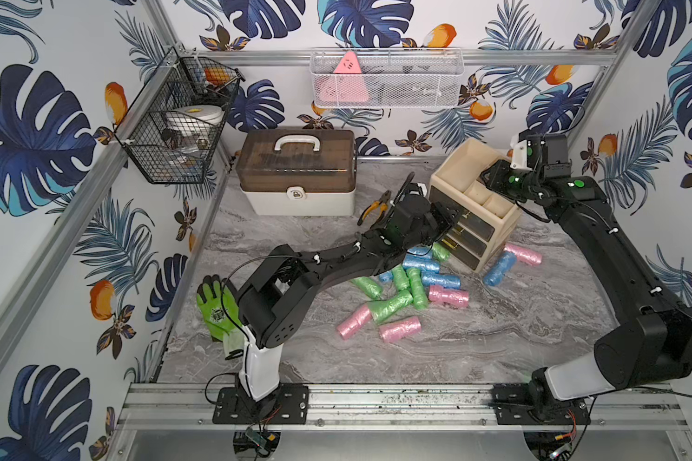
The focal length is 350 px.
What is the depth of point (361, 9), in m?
0.874
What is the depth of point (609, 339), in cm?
46.6
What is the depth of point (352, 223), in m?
1.064
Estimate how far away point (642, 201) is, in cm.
87.5
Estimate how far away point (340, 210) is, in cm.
108.0
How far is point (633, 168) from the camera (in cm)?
90.9
